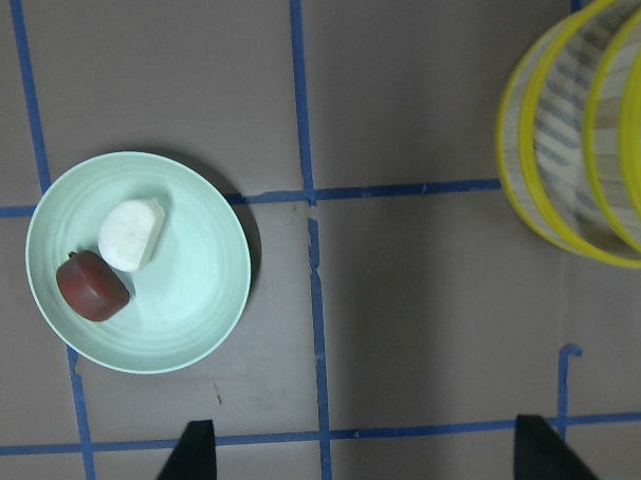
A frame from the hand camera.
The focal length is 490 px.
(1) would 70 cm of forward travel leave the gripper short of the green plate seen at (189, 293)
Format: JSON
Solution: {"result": false}
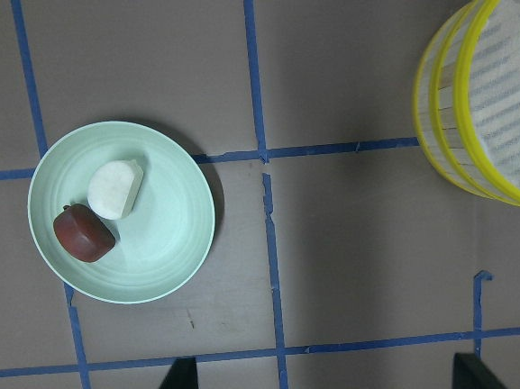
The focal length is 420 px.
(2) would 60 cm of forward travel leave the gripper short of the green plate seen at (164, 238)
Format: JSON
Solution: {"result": false}
